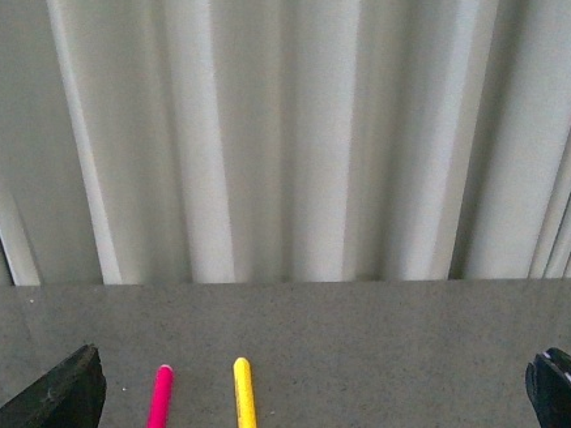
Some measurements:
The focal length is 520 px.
what's the real distance the spot at (502, 402) to the spot at (33, 112)
=> About 58 cm.
Along the viewing direction, how far away is the spot at (488, 416)?
=> About 46 cm.
Can you estimate how far the spot at (113, 1) is from the spot at (488, 416)?
=> About 54 cm.
Work out which of the spot at (33, 112) and the spot at (288, 264) is closer to the camera.
=> The spot at (33, 112).
Let me know whether the spot at (242, 158) is farther from the camera than 100 cm. (Y/N)
=> N.
Camera-to-spot at (113, 1) range?
=> About 54 cm.
Now find how far the spot at (405, 385) is from the spot at (242, 158).
=> About 31 cm.
Work out how far the spot at (502, 402) is from the camera's viewpoint.
=> About 47 cm.
